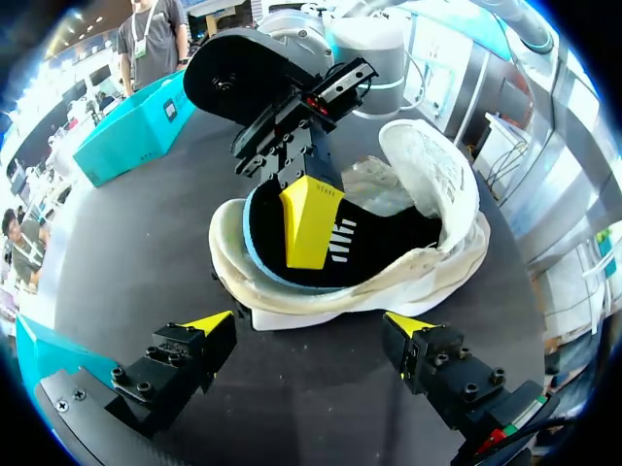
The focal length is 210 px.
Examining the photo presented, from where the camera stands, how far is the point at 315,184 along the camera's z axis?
0.284ft

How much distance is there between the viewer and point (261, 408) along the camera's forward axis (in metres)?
0.14

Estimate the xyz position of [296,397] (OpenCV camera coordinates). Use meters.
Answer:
(-0.011, 0.148, 0.148)

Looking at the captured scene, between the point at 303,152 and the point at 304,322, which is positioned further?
the point at 304,322

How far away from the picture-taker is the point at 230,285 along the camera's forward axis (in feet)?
0.38

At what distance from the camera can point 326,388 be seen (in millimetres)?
153

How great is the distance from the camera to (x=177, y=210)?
10.33 inches

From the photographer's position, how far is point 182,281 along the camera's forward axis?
0.21 meters

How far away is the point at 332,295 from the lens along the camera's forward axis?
11.7cm

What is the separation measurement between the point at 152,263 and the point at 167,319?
0.09 meters

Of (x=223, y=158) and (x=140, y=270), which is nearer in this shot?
(x=140, y=270)

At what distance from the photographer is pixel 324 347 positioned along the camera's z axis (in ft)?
0.57

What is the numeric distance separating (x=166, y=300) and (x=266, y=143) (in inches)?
8.24

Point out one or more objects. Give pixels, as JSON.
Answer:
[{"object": "insole", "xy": [389, 249]}]

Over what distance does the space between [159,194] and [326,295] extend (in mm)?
332

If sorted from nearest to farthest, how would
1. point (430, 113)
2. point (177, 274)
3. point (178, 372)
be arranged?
point (178, 372) → point (177, 274) → point (430, 113)

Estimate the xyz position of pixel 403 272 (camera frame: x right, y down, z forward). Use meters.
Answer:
(0.055, 0.020, 0.110)

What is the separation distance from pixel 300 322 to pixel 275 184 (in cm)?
12.4
